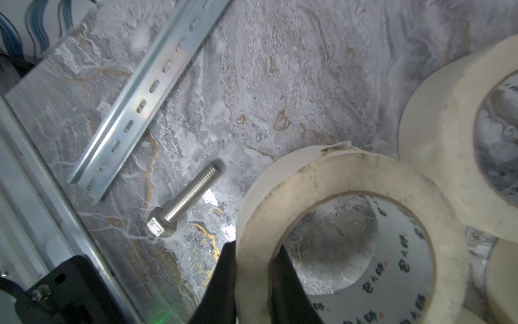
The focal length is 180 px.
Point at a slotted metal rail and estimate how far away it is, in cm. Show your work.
Location: (145, 92)
Endpoints: (129, 79), (163, 102)
Size in pixels = sqrt((163 - 129)**2 + (102 - 79)**2) = 41 px
Physical size ~ 3.4 cm
Distance from the camera = focal length * physical size / size in pixels = 180 * 3.4 / 41 = 14.9 cm
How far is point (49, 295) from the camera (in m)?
0.15
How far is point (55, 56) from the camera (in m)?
0.16
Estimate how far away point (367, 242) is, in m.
0.14
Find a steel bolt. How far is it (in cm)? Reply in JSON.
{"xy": [181, 199], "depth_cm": 14.1}
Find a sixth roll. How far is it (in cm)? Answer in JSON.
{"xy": [322, 179], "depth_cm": 7.1}
